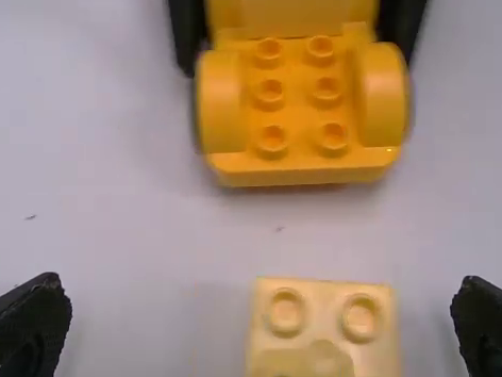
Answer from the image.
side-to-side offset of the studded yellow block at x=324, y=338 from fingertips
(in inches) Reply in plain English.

Seen from the wrist camera, the studded yellow block at x=324, y=338 is offset from the fingertips by 0.6 inches to the right.

